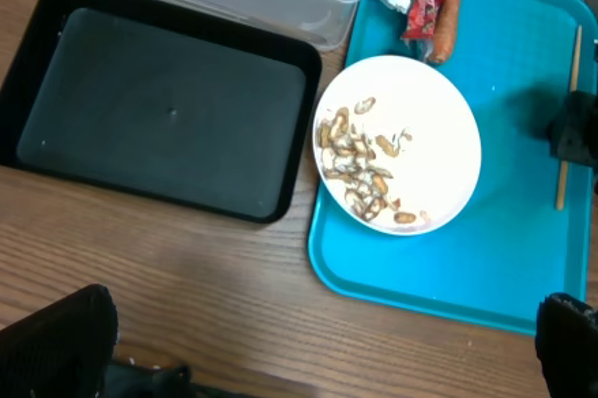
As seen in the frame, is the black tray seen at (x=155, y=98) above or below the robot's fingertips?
Above
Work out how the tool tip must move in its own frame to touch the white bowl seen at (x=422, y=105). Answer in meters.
Right: 0.101 m / down: 0.091 m / forward: 0.381 m
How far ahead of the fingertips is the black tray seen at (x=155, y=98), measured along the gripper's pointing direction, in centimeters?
34.9 cm
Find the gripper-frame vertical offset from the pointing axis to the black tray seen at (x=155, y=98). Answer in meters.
Down: 0.072 m
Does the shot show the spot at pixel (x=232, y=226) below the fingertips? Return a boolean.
False
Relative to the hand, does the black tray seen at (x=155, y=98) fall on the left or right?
Left
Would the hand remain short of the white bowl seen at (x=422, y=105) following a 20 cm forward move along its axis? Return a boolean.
True
